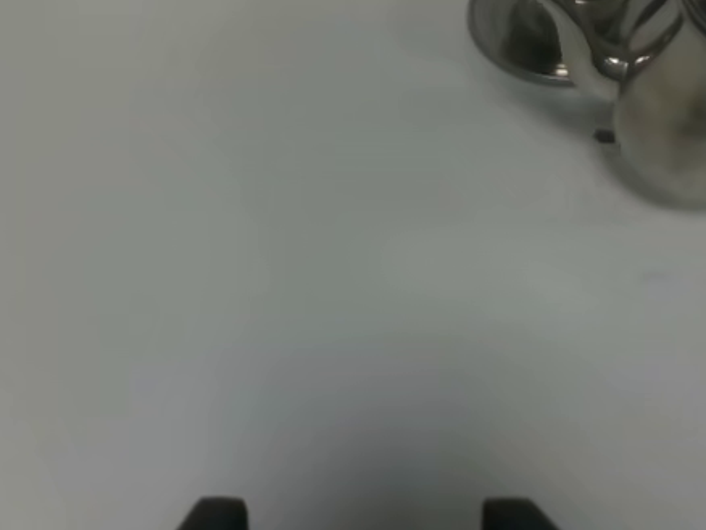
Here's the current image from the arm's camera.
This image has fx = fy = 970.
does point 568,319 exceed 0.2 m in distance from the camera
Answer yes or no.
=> Yes
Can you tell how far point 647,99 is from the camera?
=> About 0.425 m
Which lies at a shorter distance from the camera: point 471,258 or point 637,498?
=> Point 637,498
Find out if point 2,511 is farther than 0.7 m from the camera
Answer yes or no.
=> No
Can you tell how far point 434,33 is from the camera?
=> About 0.532 m
